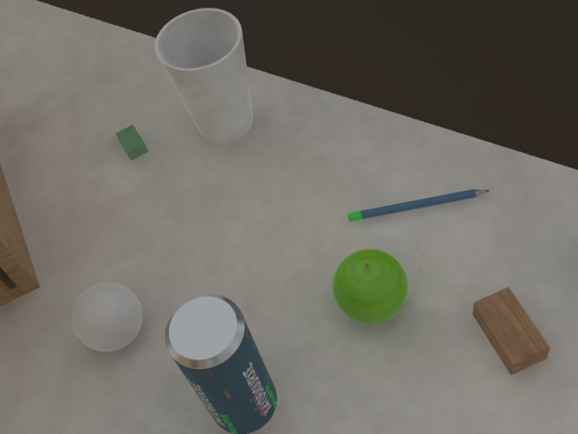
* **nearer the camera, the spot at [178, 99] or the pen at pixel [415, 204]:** the pen at pixel [415, 204]
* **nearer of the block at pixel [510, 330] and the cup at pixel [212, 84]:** the block
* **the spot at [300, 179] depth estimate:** 28.3 inches
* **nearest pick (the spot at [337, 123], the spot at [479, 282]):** the spot at [479, 282]
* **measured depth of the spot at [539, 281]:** 24.5 inches
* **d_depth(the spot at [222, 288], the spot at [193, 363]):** 7.2 inches
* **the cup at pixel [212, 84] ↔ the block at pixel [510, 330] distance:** 12.9 inches
